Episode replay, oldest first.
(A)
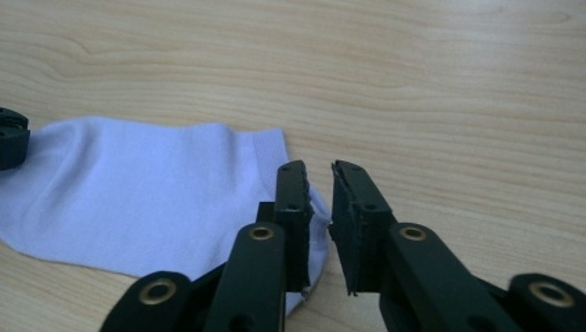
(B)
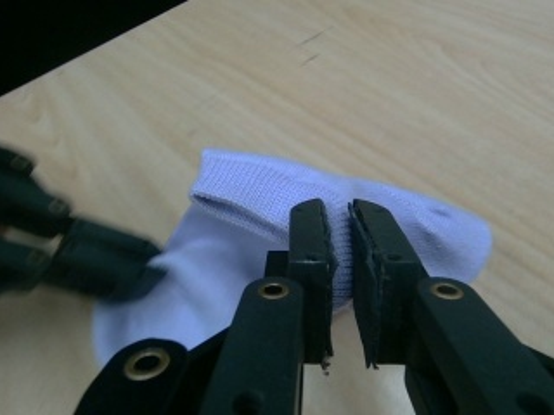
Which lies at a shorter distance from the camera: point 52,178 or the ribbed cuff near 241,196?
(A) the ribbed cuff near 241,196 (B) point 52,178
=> A
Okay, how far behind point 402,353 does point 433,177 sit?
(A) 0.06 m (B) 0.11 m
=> B
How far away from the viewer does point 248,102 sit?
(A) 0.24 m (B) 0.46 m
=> A
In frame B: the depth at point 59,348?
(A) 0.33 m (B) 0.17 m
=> B
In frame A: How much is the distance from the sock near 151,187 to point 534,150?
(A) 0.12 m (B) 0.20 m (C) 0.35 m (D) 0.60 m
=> B
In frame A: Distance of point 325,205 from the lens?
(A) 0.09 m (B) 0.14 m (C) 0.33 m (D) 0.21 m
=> B
